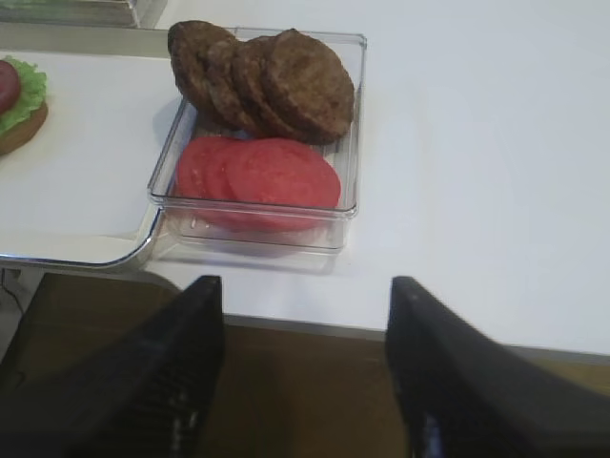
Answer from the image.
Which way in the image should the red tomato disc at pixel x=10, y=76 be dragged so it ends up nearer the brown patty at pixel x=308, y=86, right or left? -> right
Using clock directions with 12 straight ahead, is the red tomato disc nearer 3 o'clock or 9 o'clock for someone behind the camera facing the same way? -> 9 o'clock
